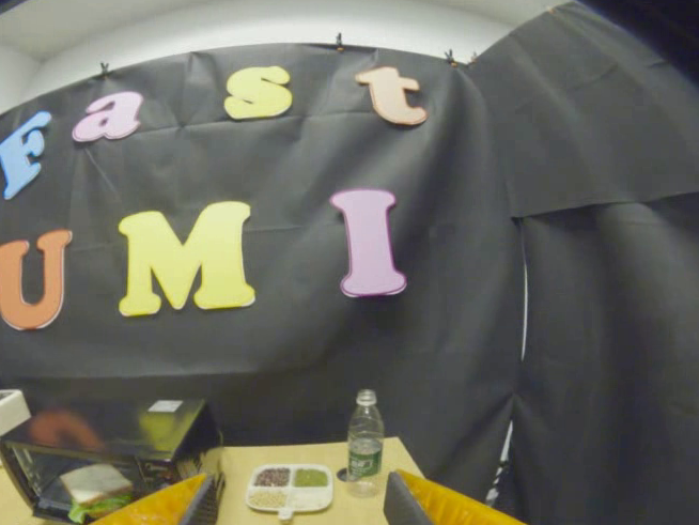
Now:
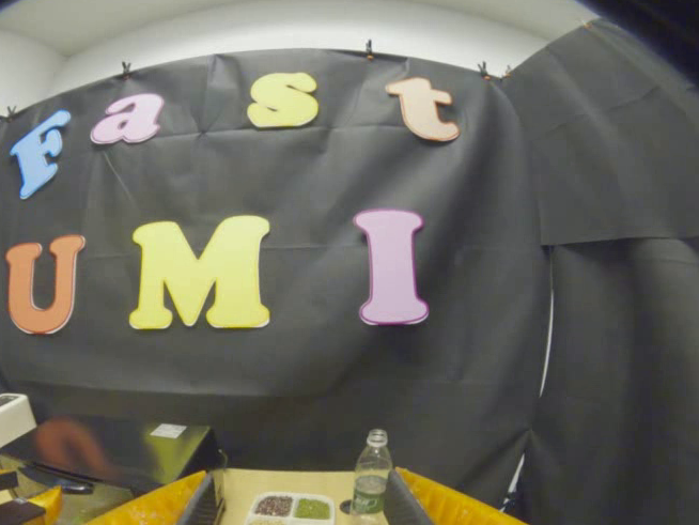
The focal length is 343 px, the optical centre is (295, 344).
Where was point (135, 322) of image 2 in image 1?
[124, 309]
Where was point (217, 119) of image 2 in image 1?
[195, 112]
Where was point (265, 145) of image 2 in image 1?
[243, 135]
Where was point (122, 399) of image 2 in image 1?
[116, 386]
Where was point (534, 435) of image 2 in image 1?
[520, 399]
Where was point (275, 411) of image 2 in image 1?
[266, 387]
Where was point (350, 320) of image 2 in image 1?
[331, 294]
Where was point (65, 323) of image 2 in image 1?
[56, 316]
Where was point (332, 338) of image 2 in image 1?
[316, 312]
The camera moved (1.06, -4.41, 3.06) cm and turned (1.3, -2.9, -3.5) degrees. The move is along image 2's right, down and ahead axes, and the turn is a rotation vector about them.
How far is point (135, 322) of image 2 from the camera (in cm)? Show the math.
Same point in image 1: (124, 309)
Lens distortion: too large to triangulate
Estimated depth ≈ 78.3 cm
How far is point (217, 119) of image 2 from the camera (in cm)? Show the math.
Same point in image 1: (195, 112)
Lens distortion: too large to triangulate
Estimated depth ≈ 69.5 cm
